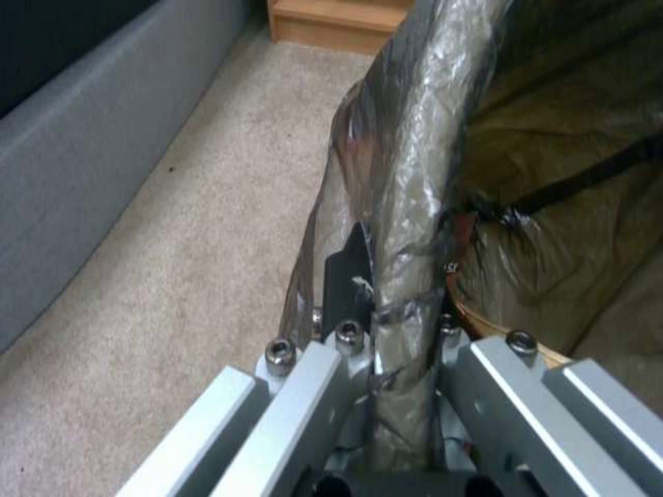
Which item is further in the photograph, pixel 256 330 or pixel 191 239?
pixel 191 239

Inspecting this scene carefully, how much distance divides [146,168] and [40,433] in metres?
0.358

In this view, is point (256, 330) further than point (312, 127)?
No

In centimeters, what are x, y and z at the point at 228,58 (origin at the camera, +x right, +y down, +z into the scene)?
(-26.5, -37.9, 87.0)

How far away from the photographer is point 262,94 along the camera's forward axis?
788 millimetres

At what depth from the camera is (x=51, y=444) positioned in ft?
1.378

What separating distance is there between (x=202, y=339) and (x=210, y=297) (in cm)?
5.3

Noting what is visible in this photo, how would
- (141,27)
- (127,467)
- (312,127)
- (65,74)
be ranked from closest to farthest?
(127,467)
(65,74)
(141,27)
(312,127)

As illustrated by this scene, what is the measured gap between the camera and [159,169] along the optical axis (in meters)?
0.661

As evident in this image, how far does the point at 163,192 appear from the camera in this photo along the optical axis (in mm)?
630

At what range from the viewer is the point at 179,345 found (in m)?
0.480

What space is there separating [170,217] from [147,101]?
0.527 feet

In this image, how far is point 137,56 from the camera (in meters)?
0.548

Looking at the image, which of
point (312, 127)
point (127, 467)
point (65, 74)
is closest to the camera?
point (127, 467)

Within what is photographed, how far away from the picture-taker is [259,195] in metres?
0.623

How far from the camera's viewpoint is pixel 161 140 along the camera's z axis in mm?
657

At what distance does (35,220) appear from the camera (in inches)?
17.60

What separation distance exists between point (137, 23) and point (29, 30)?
0.158m

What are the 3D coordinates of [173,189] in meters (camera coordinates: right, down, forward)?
(-0.297, -0.090, 0.634)

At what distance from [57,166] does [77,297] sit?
6.12 inches

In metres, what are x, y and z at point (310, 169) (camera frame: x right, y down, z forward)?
(-0.038, -0.121, 0.655)

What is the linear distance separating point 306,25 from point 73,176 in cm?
61.1

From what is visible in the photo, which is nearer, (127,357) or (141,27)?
(127,357)
